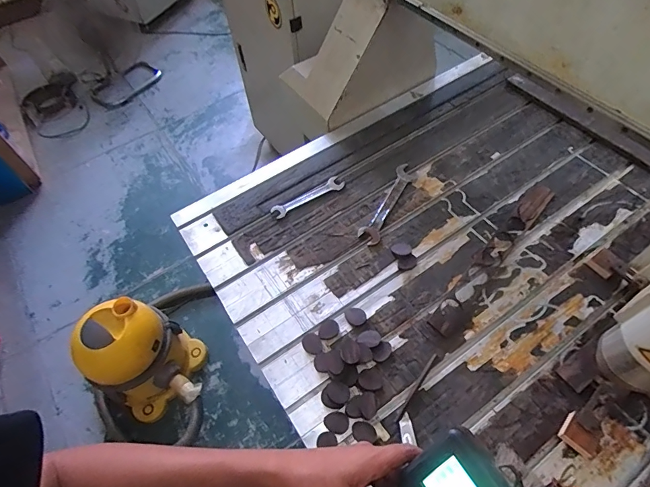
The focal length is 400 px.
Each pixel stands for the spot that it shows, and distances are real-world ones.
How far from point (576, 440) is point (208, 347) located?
1283 mm

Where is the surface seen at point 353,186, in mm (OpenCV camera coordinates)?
(71, -142, 989)

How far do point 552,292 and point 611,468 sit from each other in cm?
31.3

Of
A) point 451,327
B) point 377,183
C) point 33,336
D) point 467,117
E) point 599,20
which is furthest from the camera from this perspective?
point 33,336

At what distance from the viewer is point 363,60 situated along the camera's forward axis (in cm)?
100.7

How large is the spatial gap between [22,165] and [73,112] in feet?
1.55

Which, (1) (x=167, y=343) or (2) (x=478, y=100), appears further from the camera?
(1) (x=167, y=343)

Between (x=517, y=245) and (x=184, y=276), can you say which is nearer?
(x=517, y=245)

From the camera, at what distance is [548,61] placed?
671mm

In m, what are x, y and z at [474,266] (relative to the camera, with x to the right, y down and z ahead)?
(0.317, 0.049, 0.843)

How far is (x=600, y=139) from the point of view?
1.02 metres

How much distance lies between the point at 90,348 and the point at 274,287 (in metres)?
0.73

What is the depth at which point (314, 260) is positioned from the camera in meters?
0.88

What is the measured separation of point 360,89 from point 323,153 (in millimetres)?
201

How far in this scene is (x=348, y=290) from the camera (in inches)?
33.00

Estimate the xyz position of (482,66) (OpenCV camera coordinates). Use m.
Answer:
(0.489, -0.547, 1.227)

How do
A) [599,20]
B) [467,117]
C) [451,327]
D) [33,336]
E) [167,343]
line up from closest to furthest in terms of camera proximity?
[599,20]
[451,327]
[467,117]
[167,343]
[33,336]

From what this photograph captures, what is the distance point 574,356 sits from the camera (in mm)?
730

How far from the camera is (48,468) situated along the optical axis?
367 mm

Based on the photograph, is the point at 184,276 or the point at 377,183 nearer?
the point at 377,183

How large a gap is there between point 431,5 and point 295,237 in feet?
1.86

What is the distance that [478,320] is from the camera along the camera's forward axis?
782mm

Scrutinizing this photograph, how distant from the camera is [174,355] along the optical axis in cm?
138.3
